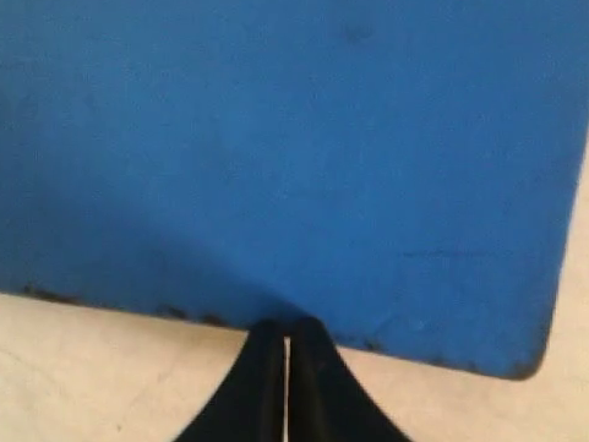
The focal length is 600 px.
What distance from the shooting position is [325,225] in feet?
0.386

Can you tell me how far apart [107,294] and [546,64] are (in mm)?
96

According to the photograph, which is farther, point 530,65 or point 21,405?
point 21,405

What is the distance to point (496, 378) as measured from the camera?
0.116 metres

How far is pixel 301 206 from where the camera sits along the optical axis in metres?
0.118

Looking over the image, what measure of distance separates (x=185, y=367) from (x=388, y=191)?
57 millimetres

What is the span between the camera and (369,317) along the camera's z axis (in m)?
0.117

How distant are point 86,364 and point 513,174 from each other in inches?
3.84

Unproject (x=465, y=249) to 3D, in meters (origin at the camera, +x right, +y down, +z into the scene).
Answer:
(0.032, 0.005, 0.114)

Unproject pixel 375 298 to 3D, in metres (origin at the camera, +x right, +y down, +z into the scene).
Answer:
(0.016, 0.015, 0.117)

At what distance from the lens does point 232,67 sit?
118 mm

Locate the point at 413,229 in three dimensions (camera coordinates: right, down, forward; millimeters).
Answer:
(23, 2, 115)

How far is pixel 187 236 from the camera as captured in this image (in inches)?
4.78

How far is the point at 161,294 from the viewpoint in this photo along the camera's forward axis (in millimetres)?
122

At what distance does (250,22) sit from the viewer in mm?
117

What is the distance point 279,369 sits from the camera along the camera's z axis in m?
0.098

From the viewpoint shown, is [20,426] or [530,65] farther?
[20,426]

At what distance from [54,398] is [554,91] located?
12.2 cm

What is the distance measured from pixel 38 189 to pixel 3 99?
0.065 feet
